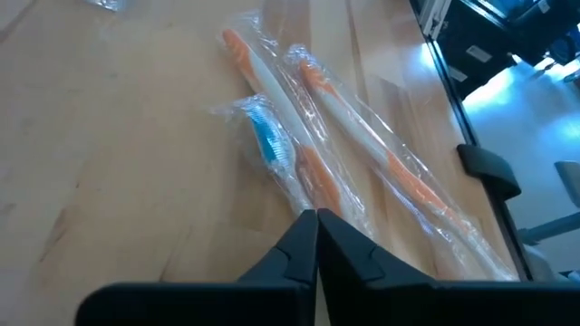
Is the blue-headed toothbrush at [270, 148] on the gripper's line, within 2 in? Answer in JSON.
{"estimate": true}

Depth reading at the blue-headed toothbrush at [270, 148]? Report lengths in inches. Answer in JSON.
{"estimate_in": 4.9}

